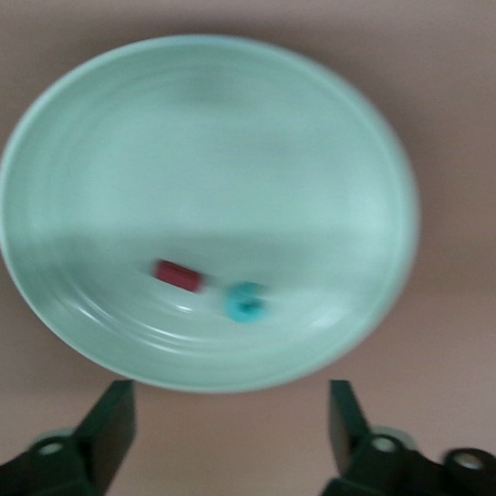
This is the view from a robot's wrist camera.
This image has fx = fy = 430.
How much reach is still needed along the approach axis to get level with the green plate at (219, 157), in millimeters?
57

